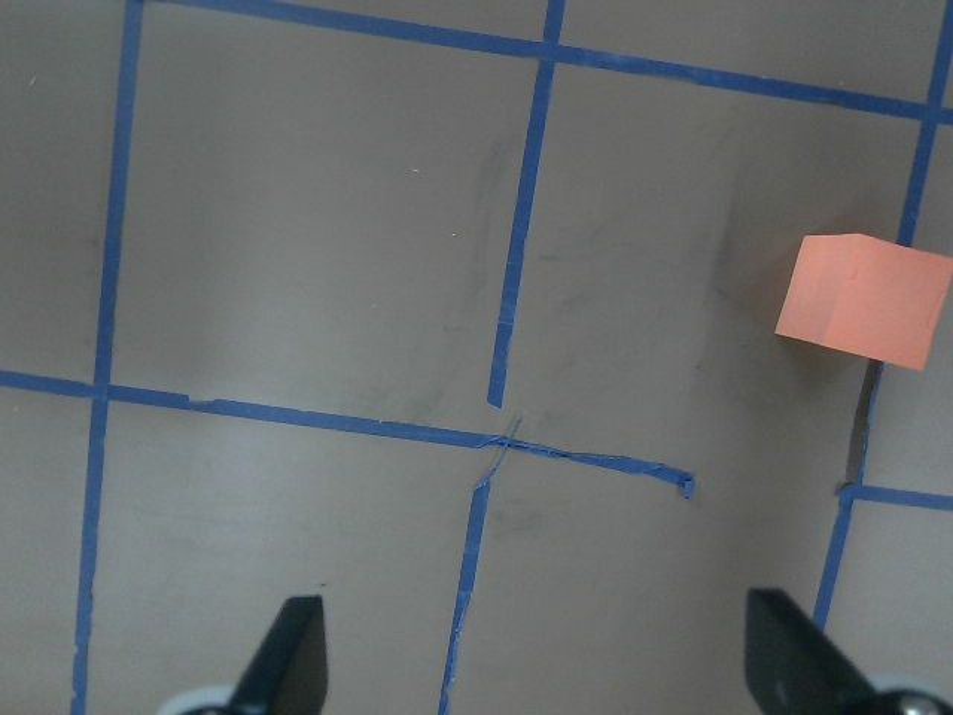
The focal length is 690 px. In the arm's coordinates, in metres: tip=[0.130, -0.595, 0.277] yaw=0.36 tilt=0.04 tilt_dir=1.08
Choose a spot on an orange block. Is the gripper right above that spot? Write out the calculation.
Orange block: pixel (865, 297)
Spot straight below the gripper: (489, 417)
Error right in the image ~ 0.203 m
Error up in the image ~ 0.070 m
Image right, in the arm's axes = (cos(yaw), sin(yaw)) = (cos(0.36), sin(0.36)) = (0.936, 0.352)
Image up, in the arm's axes = (-sin(yaw), cos(yaw)) = (-0.352, 0.936)
Move = error right * image right + error up * image up = 0.203 * (0.936, 0.352) + 0.070 * (-0.352, 0.936) = (0.165, 0.137) m
Goal = tip + move = (0.130, -0.595) + (0.165, 0.137) = (0.295, -0.458) m
Length of the move = sqrt(0.165**2 + 0.137**2) = 0.214 m
Lined up (within 0.02 m)? 0.214 >= 0.02, so no
